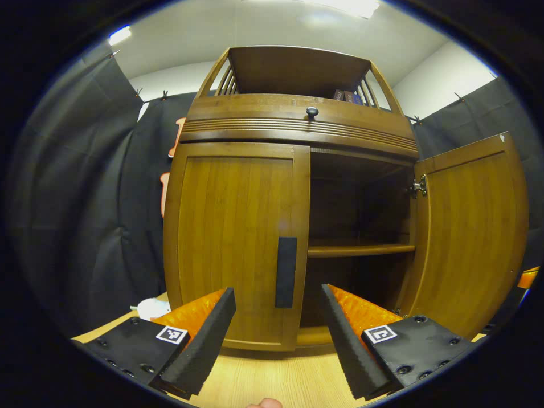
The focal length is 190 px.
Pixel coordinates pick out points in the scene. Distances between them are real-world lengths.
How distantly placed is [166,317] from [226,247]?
240mm

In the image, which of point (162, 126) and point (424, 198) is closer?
point (424, 198)

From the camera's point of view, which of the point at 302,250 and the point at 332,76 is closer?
the point at 302,250

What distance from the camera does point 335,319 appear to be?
91mm

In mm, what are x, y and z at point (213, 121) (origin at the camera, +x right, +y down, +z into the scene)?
(-127, -204, 342)

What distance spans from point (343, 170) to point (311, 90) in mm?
554

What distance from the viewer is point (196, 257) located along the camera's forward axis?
1.029 ft

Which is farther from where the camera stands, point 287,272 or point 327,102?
point 327,102

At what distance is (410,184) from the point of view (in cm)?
34.9

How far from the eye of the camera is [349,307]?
0.098m

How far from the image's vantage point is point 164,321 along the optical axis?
0.073m

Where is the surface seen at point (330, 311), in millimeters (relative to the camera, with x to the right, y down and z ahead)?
(42, 89, 105)

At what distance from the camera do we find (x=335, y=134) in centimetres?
33.6

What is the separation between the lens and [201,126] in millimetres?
340

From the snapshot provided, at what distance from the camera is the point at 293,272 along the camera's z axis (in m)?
0.286

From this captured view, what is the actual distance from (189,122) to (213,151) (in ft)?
0.393

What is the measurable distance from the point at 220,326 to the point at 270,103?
433mm
